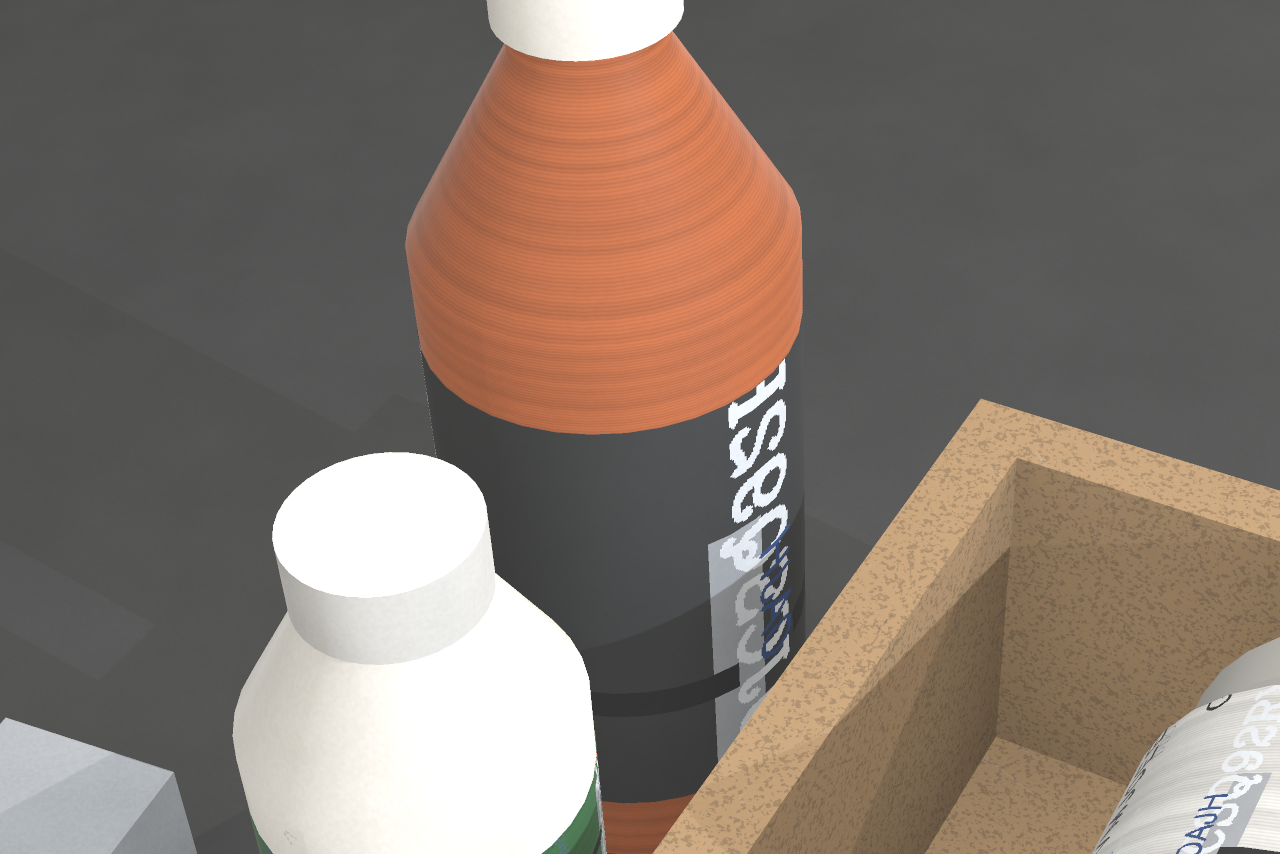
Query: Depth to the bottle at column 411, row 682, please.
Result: 30.5 centimeters.
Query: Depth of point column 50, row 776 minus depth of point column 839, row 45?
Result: -24.5 centimeters.
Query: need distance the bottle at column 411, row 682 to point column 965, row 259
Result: 28.7 centimeters.
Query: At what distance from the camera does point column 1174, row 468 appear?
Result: 37.7 centimeters.
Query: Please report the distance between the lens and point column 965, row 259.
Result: 55.6 centimeters.
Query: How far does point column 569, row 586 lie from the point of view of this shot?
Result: 37.0 centimeters.
